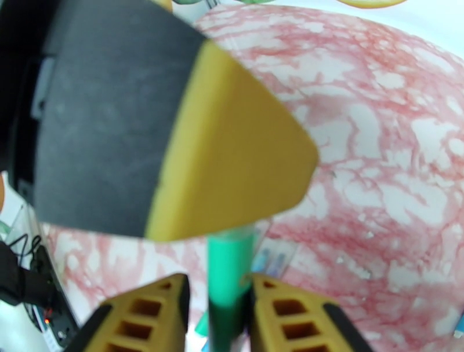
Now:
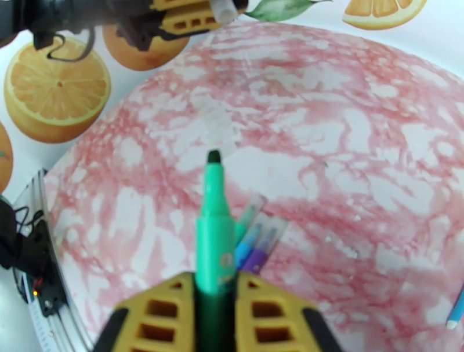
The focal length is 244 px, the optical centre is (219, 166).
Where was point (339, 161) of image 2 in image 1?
[348, 170]
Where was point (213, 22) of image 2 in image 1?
moved
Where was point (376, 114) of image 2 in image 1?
[384, 109]
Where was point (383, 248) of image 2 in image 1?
[396, 265]
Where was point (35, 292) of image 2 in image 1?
[46, 321]
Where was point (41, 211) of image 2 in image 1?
[39, 236]
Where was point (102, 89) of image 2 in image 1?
hidden
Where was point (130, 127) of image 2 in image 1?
hidden
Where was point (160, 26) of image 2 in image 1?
moved
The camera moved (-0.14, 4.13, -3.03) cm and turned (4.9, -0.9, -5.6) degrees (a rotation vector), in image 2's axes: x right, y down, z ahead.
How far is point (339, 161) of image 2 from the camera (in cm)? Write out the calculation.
Same point in image 1: (348, 170)
Lens distortion: too large to triangulate
Depth ≈ 24.8 cm
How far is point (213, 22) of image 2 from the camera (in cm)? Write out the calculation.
Same point in image 1: it moved, so can't triangulate
Depth ≈ 15.3 cm
